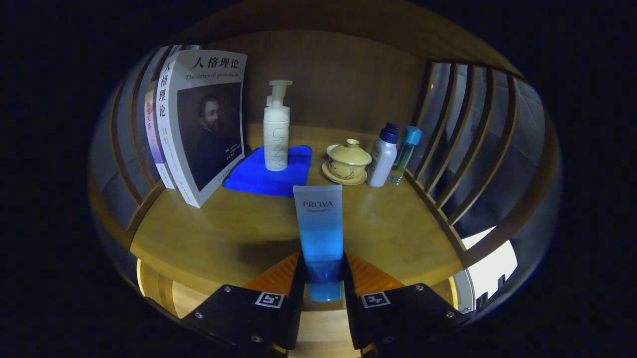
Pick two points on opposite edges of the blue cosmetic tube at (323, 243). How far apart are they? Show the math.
True size: about 3.1 cm
Edge pixels: (300, 244), (343, 243)
Size in the image = sqrt((343 - 300)^2 + (244 - 243)^2) = 43 px
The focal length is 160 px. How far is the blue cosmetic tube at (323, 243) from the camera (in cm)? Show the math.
Depth = focal length * true size / size in the image = 160 * 3.1 / 43 = 11.5 cm
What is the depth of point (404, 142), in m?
0.278
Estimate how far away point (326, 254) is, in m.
0.111
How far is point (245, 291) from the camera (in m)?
0.061
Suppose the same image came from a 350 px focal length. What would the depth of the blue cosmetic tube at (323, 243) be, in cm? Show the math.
Depth = focal length * true size / size in the image = 350 * 3.1 / 43 = 25.2 cm
